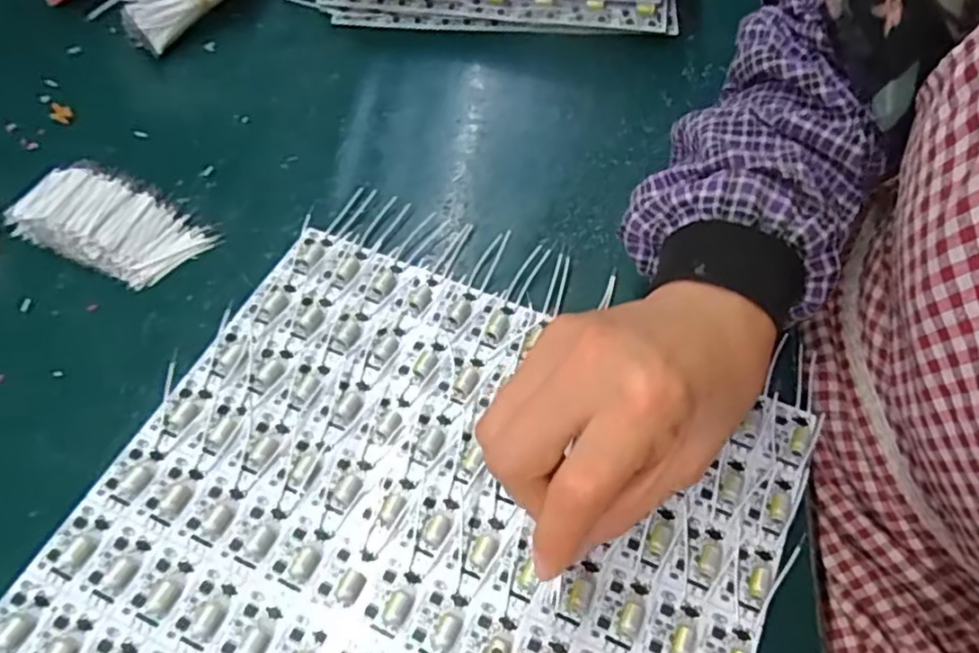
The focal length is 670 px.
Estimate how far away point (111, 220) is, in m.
0.367
